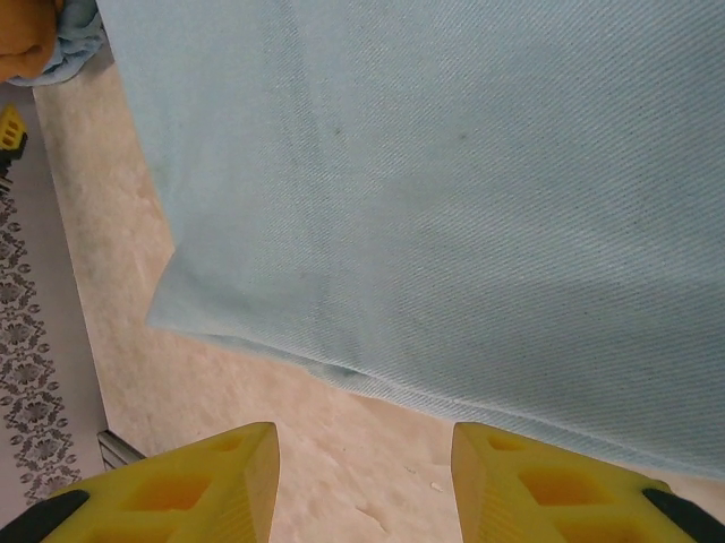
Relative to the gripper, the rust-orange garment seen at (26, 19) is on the left.
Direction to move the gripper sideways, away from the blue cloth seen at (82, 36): right.
